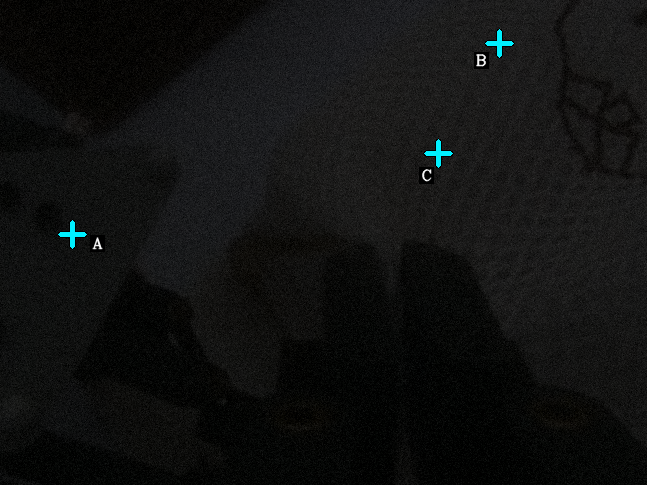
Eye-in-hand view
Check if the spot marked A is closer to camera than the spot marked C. yes
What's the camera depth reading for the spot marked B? 7.0 inches
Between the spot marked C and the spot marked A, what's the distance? 3.4 inches
